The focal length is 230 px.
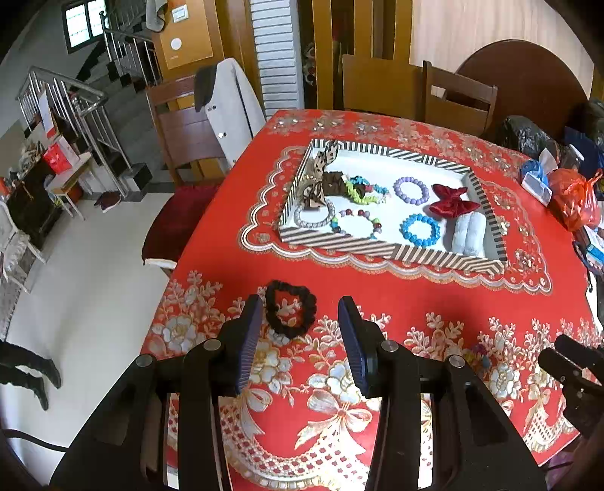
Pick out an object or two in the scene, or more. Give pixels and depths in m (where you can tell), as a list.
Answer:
- purple bracelet (411, 190)
- black scrunchie (290, 313): 0.254 m
- striped tray (377, 253): 0.282 m
- red bow (453, 200): 0.313 m
- blue bracelet (420, 230)
- coat (226, 109): 0.743 m

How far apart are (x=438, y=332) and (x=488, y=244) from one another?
0.584ft

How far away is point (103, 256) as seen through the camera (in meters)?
1.310

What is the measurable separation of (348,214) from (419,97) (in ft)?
2.859

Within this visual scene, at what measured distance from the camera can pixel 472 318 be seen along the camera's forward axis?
0.228 m

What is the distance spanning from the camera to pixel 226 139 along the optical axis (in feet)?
2.703

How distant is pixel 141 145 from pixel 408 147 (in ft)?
7.875

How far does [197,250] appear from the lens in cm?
31.7

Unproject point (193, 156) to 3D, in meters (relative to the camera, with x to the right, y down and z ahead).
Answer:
(-0.457, -0.389, 0.875)

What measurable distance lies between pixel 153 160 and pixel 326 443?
249.1cm

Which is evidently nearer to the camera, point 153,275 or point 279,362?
point 279,362

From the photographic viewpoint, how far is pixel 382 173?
0.390m

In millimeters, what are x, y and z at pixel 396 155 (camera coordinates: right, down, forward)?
(184, -173, 388)

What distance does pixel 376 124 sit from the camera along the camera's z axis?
0.530 metres

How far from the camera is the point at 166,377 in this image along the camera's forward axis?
64mm

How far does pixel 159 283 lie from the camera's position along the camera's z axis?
115.6cm

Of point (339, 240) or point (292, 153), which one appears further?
point (292, 153)

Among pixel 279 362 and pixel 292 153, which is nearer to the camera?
pixel 279 362
